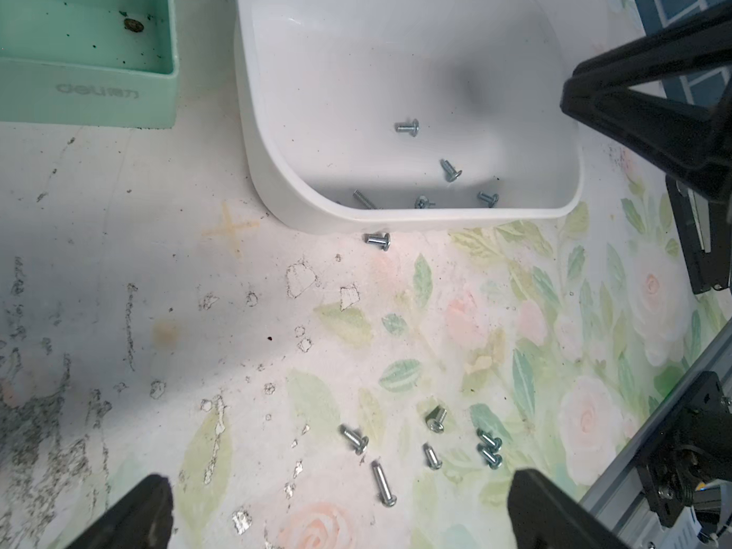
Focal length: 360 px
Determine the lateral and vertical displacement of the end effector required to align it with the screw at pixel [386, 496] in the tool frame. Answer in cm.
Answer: 2.7 cm right, 12.9 cm down
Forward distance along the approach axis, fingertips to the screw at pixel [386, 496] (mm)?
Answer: about 78 mm
